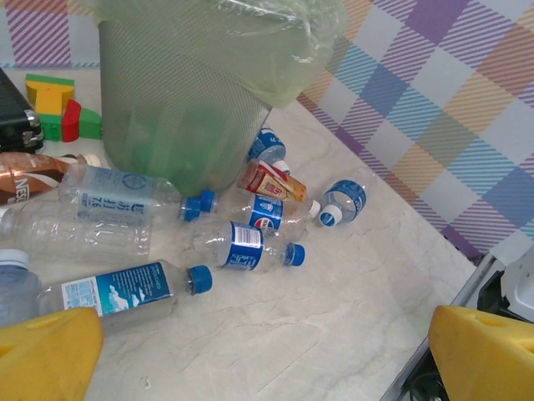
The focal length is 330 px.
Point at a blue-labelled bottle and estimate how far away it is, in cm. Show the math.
Position in the image: (345, 200)
Opposite edges: (333, 184), (360, 211)
Size in the image = √((360 - 333)² + (211 - 184)²) = 38 px
Actual size ≈ 6.2 cm
Distance from the camera = focal length · actual size / size in the image = 330 · 6.2 / 38 = 53.8 cm
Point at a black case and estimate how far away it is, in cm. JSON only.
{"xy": [21, 131], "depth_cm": 39.4}
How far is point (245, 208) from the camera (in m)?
0.45
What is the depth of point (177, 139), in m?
0.38
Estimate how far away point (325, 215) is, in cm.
51.3
